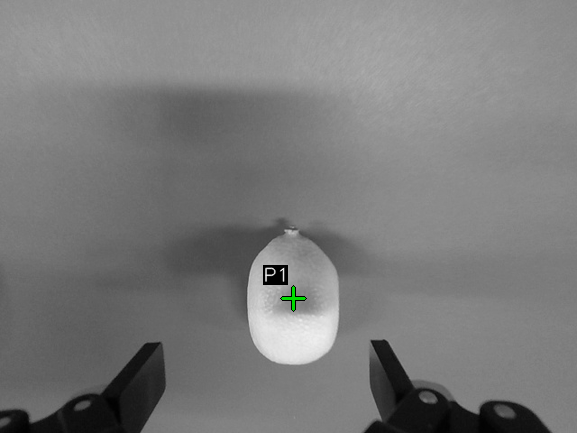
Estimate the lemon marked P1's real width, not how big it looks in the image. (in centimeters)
5.6 cm
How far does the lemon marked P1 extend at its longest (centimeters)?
8.7 cm
